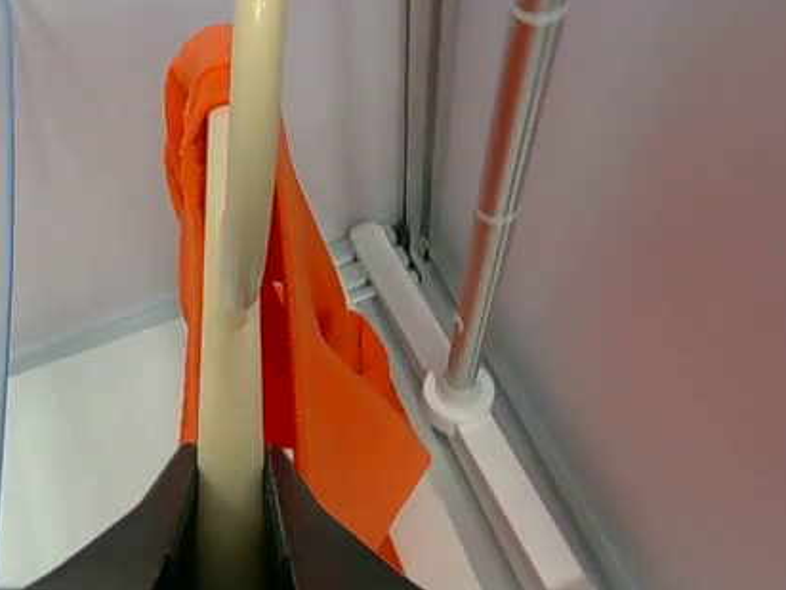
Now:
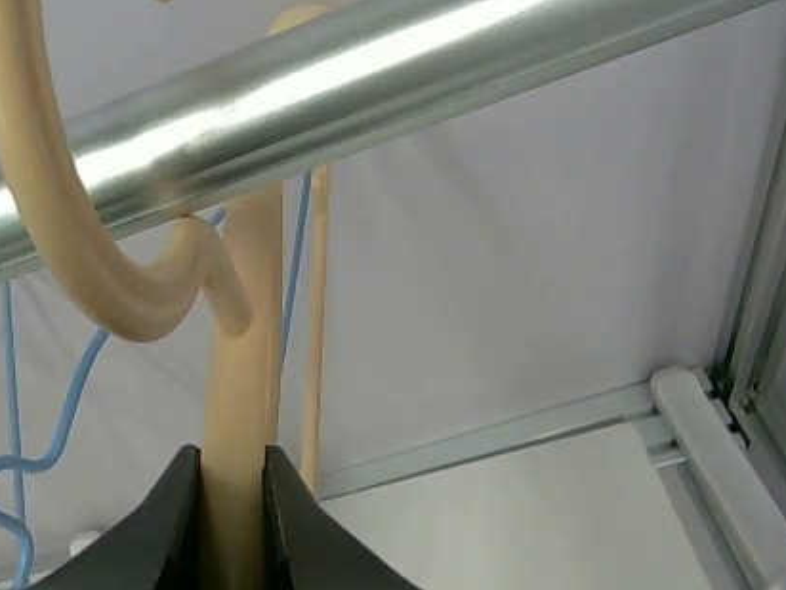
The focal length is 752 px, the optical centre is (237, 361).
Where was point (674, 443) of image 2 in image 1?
[368, 282]
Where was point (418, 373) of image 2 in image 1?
[157, 222]
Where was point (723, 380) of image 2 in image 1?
[404, 232]
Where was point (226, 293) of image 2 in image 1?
moved
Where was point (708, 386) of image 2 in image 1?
[393, 237]
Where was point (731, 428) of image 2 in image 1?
[408, 268]
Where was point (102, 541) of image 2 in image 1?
on the gripper
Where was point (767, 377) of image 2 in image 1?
[432, 228]
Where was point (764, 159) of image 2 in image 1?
[402, 29]
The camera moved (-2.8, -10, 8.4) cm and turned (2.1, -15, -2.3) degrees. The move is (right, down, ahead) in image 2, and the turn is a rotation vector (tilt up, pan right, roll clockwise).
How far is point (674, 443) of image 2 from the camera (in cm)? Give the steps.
Same point in image 1: (368, 282)
Lens distortion: small
With the camera's turn undone = (368, 282) rotated by (-2.1, 15, 2.3) degrees = (588, 314)
Disparity in y = 314 - 443 = -129 px
Pixels from centre = 314 - 361 = -47 px
Depth = (focal length · move down - pixels from centre · move ahead) / disparity = (752 · (-10) - (-47) · 8.4) / (-129) = (-7520 - (-394.8)) / (-129) = -7125.2 / (-129) = 55.2 cm
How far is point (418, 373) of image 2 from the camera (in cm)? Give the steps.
Same point in image 1: (157, 222)
Lens distortion: small
With the camera's turn undone = (157, 222) rotated by (-2.1, 15, 2.3) degrees = (360, 250)
Disparity in y = 250 - 373 = -123 px
Pixels from centre = 250 - 361 = -111 px
Depth = (focal length · move down - pixels from centre · move ahead) / disparity = (752 · (-10) - (-111) · 8.4) / (-123) = (-7520 - (-932.4)) / (-123) = -6587.6 / (-123) = 53.6 cm
